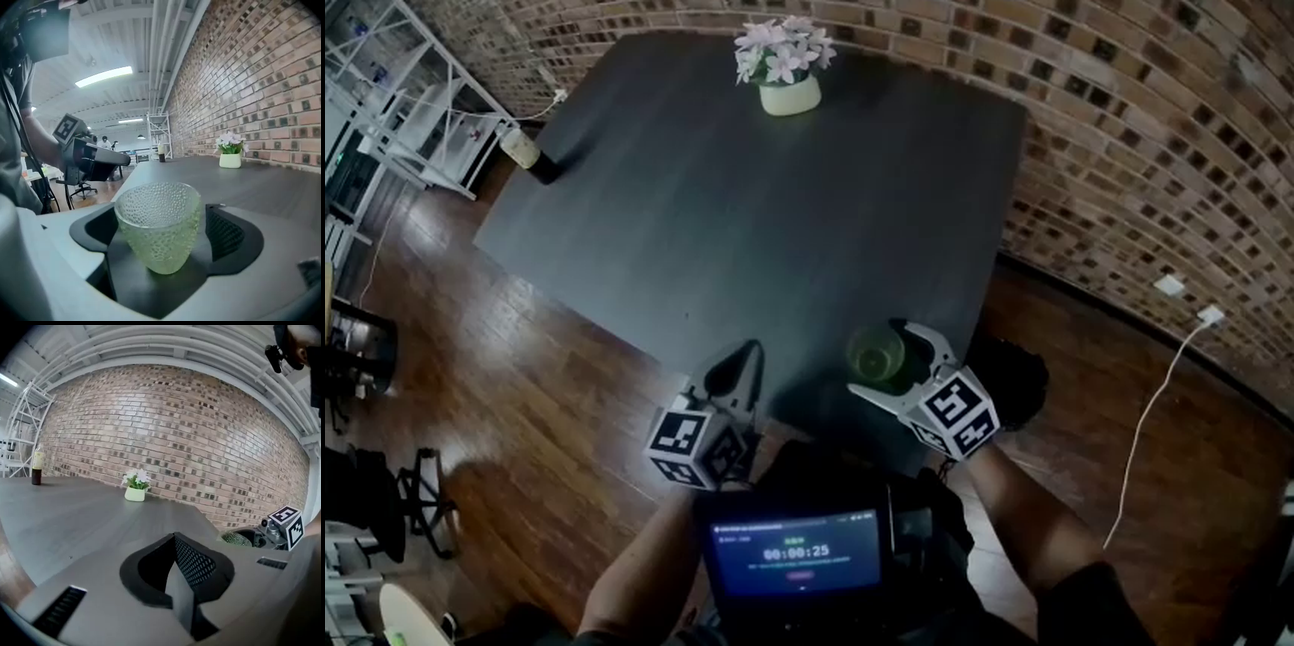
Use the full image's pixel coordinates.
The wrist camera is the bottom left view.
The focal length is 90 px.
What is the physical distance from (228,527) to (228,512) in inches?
7.44

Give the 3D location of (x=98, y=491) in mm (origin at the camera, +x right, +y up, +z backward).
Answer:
(-415, -40, -593)

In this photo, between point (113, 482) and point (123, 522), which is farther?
point (113, 482)

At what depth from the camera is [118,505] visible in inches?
18.20

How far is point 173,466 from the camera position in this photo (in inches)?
31.66

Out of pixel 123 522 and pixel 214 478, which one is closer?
pixel 123 522

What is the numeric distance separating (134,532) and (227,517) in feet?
3.093

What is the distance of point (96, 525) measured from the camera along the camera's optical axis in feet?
0.855

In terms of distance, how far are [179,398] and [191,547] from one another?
116.9 centimetres

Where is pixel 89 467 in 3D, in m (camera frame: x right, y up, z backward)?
(-0.728, 0.178, -0.872)

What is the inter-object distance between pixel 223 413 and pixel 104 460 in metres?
1.303

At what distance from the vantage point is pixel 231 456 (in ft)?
2.454

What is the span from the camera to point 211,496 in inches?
31.37

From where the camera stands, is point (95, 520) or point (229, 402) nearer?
point (95, 520)

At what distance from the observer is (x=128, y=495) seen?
0.584 m

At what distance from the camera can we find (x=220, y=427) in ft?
2.404

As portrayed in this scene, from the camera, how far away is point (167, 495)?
829 mm
